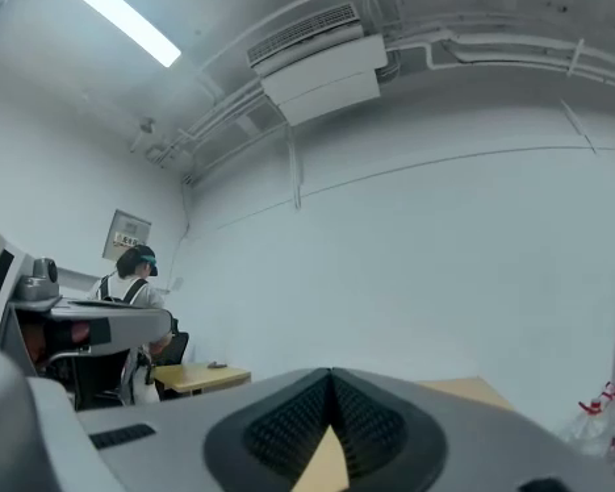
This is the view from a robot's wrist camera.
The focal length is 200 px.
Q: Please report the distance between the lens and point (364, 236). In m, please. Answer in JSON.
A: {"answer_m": 1.132}
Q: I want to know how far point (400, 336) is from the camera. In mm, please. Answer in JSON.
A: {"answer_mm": 842}
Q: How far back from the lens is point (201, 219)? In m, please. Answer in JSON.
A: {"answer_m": 2.120}
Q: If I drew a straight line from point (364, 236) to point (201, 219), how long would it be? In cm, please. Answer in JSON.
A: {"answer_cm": 180.9}
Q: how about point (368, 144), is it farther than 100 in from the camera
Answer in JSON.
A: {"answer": false}
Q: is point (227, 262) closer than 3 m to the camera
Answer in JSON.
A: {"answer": true}
